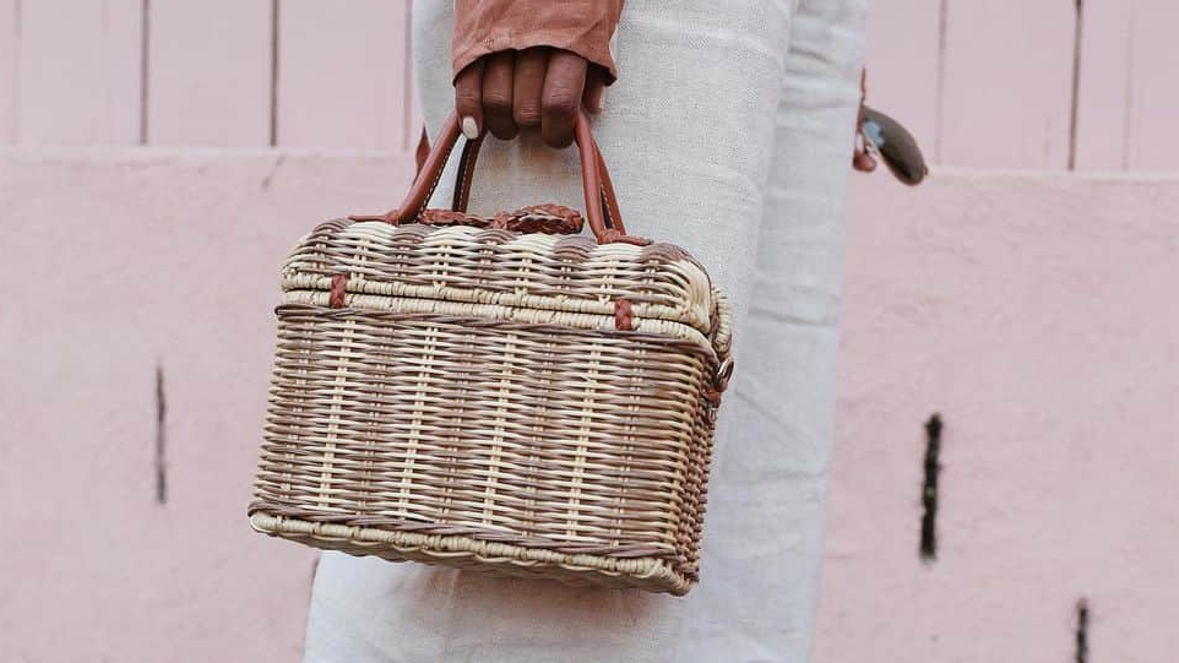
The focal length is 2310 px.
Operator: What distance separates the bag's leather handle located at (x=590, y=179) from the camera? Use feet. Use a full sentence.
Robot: The z-distance from the camera to the bag's leather handle located at (x=590, y=179) is 4.3 feet.
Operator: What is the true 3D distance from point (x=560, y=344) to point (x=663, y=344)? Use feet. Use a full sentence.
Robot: The distance separating point (x=560, y=344) and point (x=663, y=344) is roughly 0.2 feet.
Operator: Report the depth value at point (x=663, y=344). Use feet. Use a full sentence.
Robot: The image puts point (x=663, y=344) at a depth of 4.2 feet.
